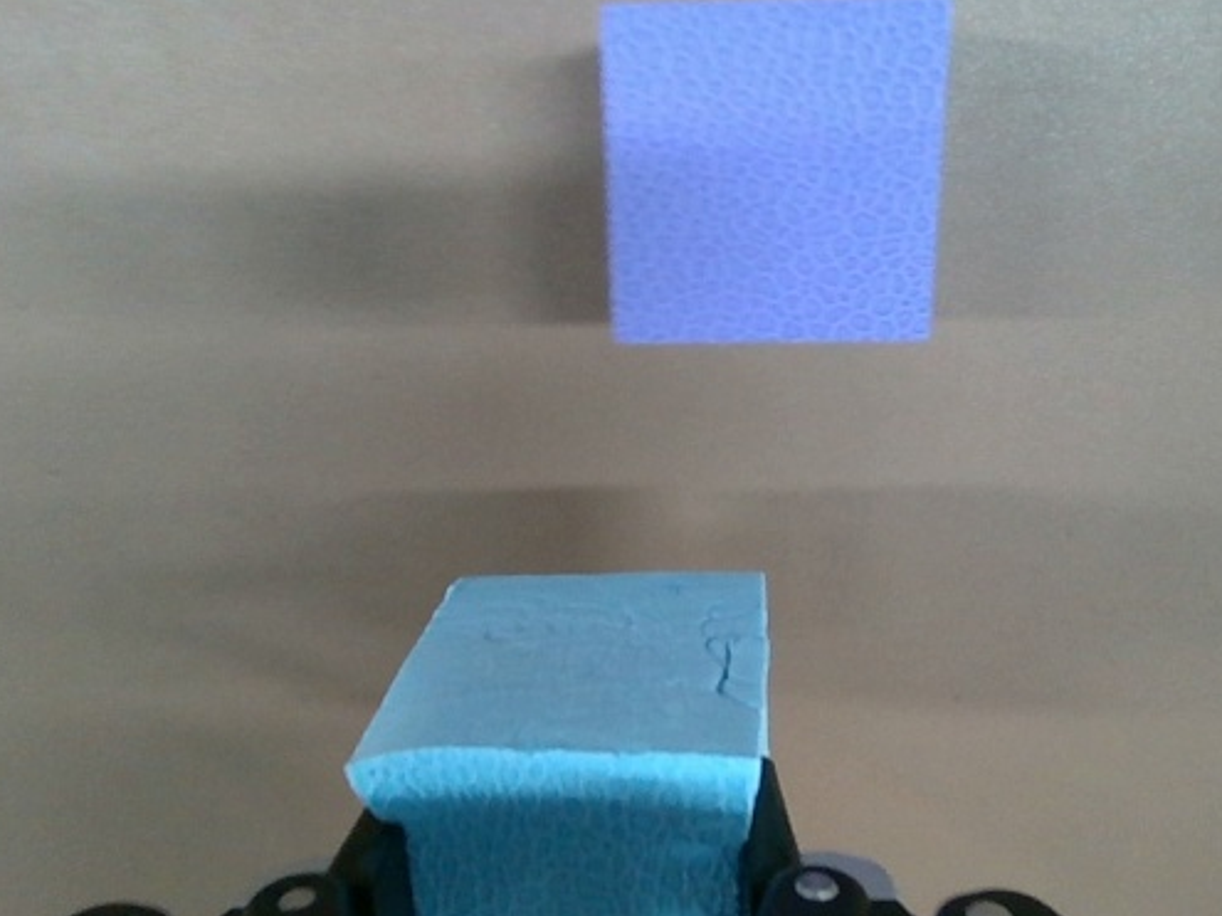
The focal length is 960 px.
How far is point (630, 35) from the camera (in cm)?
16.0
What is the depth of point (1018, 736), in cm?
26.6
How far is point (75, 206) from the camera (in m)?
0.235
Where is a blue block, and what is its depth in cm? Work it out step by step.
Position in the image: (773, 127)
Edges: (775, 1), (775, 341)
Apparent span = 341 − 1 = 340 px
Actual span ≈ 5.7 cm
Distance from the camera = focal length × actual span / apparent span = 960 × 5.7 / 340 = 16.1 cm
